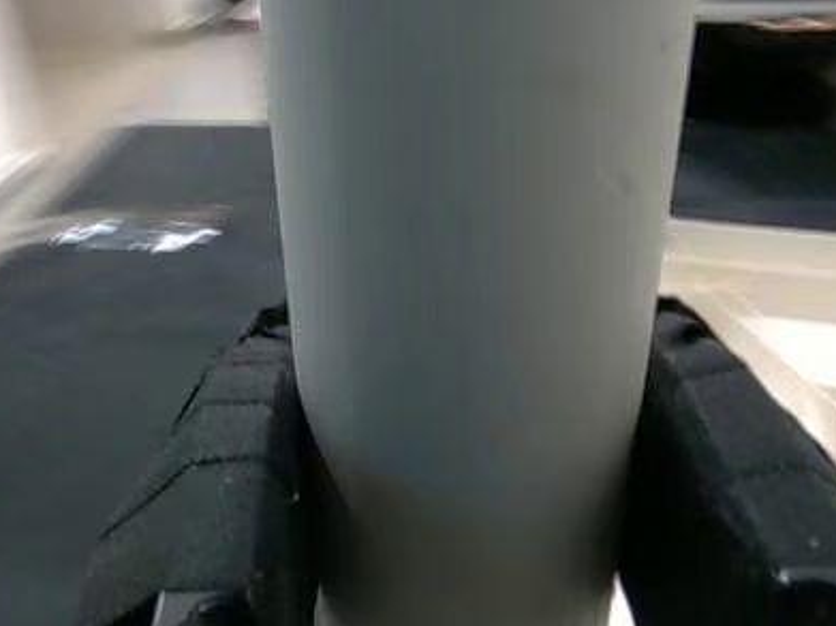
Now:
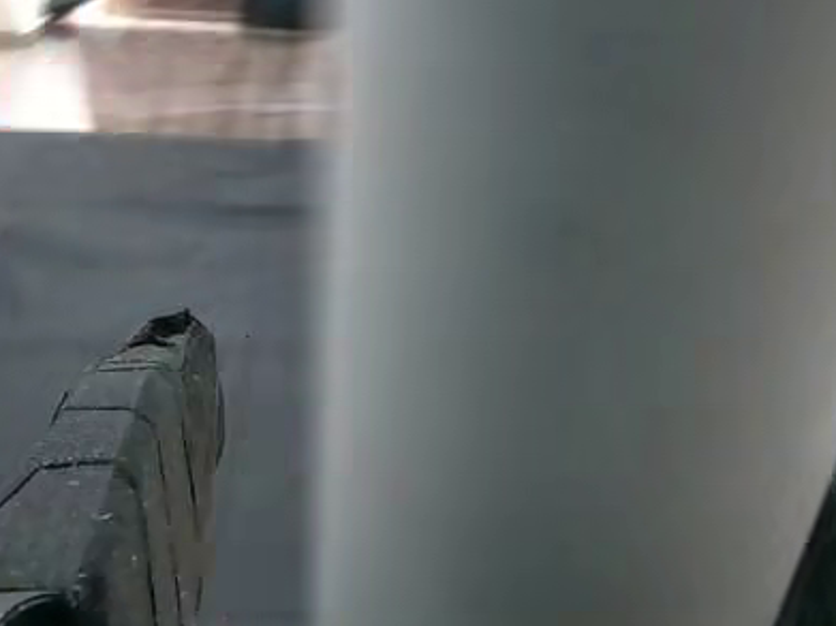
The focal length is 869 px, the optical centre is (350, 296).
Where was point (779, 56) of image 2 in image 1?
out of view
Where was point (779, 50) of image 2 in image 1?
out of view
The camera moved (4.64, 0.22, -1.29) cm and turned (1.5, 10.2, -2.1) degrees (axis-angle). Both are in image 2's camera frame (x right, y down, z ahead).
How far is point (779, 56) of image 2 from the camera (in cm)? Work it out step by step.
Same point in image 1: out of view, so can't triangulate
Depth by eye ≈ 4.6 cm
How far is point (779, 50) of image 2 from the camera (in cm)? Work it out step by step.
Same point in image 1: out of view, so can't triangulate
Depth by eye ≈ 4.6 cm
